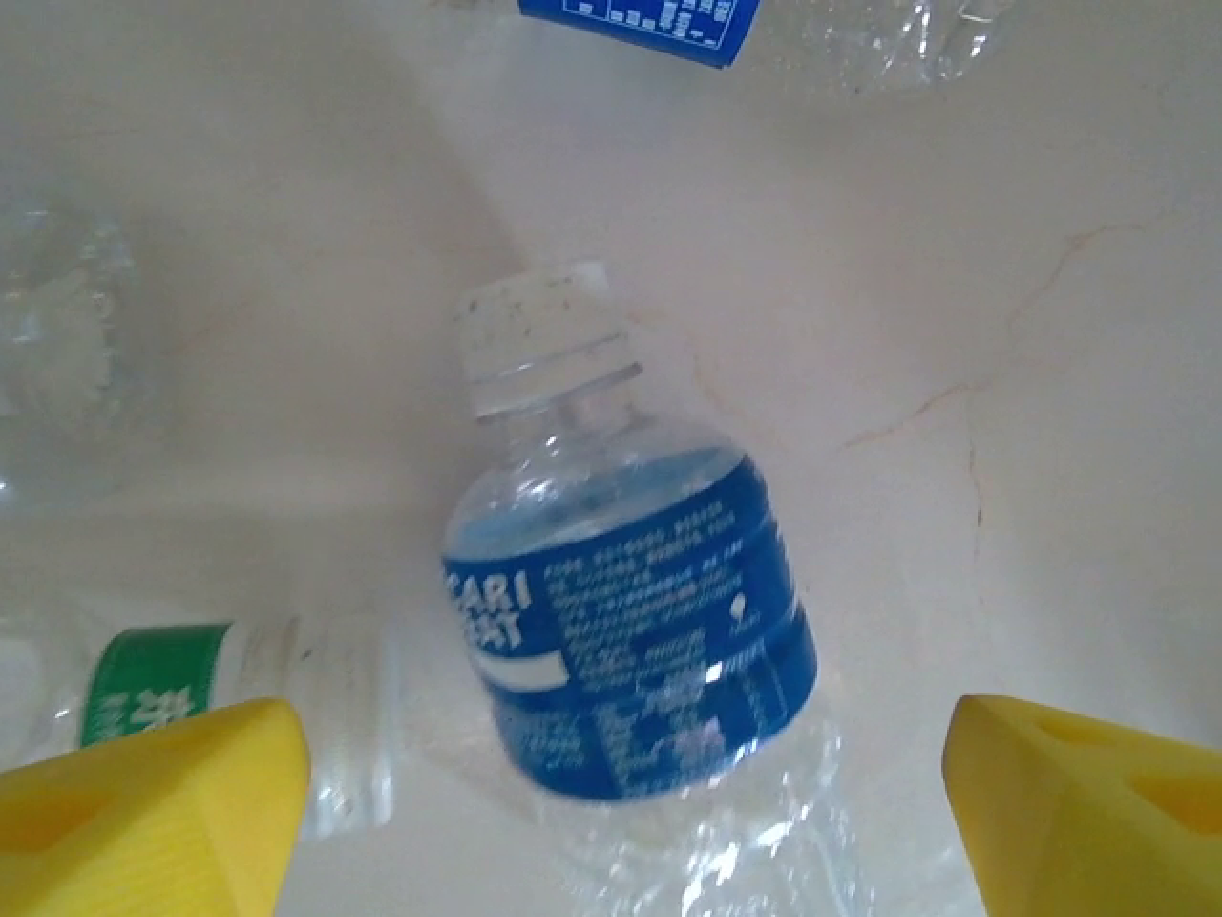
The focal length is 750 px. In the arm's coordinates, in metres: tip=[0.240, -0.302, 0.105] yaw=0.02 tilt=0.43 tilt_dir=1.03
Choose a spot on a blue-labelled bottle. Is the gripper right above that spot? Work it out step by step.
Blue-labelled bottle: pixel (621, 612)
Where the gripper would land: (588, 669)
Error right in the image ≈ 0.005 m
Error up in the image ≈ 0.010 m
Image right, in the arm's axes = (cos(yaw), sin(yaw)) = (cos(0.02), sin(0.02)) = (1.000, 0.020)
Image up, in the arm's axes = (-sin(yaw), cos(yaw)) = (-0.020, 1.000)
Move = error right × image right + error up × image up = 0.005 × (1.000, 0.020) + 0.010 × (-0.020, 1.000) = (0.005, 0.010) m
Target = tip + move = (0.240, -0.302) + (0.005, 0.010) = (0.245, -0.292) m
Length of the move = √(0.005² + 0.010²) = 0.011 m
Lined up (within 0.02 m)? 0.011 < 0.02, so yes
